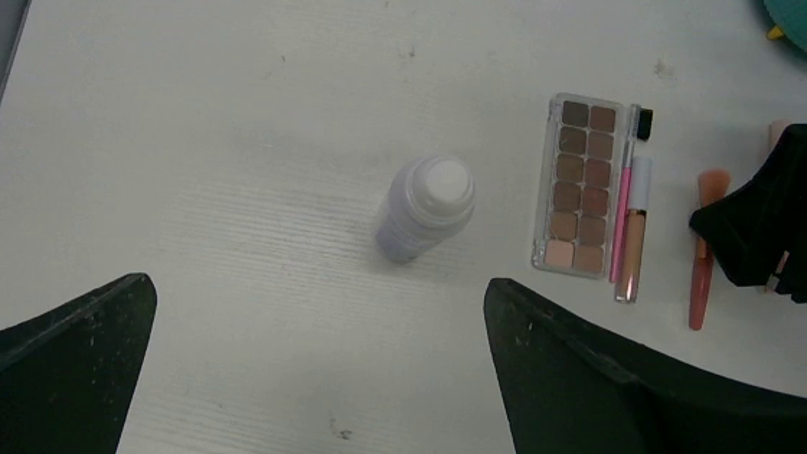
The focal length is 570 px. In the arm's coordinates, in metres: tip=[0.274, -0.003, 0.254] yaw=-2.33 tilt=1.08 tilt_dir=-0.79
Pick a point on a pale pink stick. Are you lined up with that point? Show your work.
Pale pink stick: pixel (626, 170)
Spot straight below the gripper: (314, 318)
Error right in the image ≈ 0.226 m
Error up in the image ≈ 0.107 m
Image right, in the arm's axes = (cos(yaw), sin(yaw)) = (cos(-2.33), sin(-2.33)) = (-0.688, -0.725)
Image up, in the arm's axes = (-sin(yaw), cos(yaw)) = (0.725, -0.688)
Move = error right * image right + error up * image up = 0.226 * (-0.688, -0.725) + 0.107 * (0.725, -0.688) = (-0.078, -0.237) m
Target = tip + move = (0.274, -0.003) + (-0.078, -0.237) = (0.196, -0.240) m
Length of the move = sqrt((-0.078)^2 + (-0.237)^2) = 0.250 m
Lined up (within 0.02 m)? 0.250 >= 0.02, so no
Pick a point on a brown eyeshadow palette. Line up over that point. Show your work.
Brown eyeshadow palette: pixel (584, 140)
Spot straight below the gripper: (314, 318)
Error right in the image ≈ 0.195 m
Error up in the image ≈ 0.129 m
Image right, in the arm's axes = (cos(yaw), sin(yaw)) = (cos(-2.33), sin(-2.33)) = (-0.688, -0.725)
Image up, in the arm's axes = (-sin(yaw), cos(yaw)) = (0.725, -0.688)
Move = error right * image right + error up * image up = 0.195 * (-0.688, -0.725) + 0.129 * (0.725, -0.688) = (-0.041, -0.230) m
Target = tip + move = (0.274, -0.003) + (-0.041, -0.230) = (0.233, -0.233) m
Length of the move = sqrt((-0.041)^2 + (-0.230)^2) = 0.234 m
Lined up already (within 0.02 m)? 0.234 >= 0.02, so no
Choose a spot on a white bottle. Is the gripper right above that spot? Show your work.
White bottle: pixel (427, 206)
Spot straight below the gripper: (314, 318)
Error right in the image ≈ 0.049 m
Error up in the image ≈ 0.044 m
Image right, in the arm's axes = (cos(yaw), sin(yaw)) = (cos(-2.33), sin(-2.33)) = (-0.688, -0.725)
Image up, in the arm's axes = (-sin(yaw), cos(yaw)) = (0.725, -0.688)
Move = error right * image right + error up * image up = 0.049 * (-0.688, -0.725) + 0.044 * (0.725, -0.688) = (-0.002, -0.066) m
Target = tip + move = (0.274, -0.003) + (-0.002, -0.066) = (0.272, -0.069) m
Length of the move = sqrt((-0.002)^2 + (-0.066)^2) = 0.066 m
Lined up (within 0.02 m)? 0.066 >= 0.02, so no
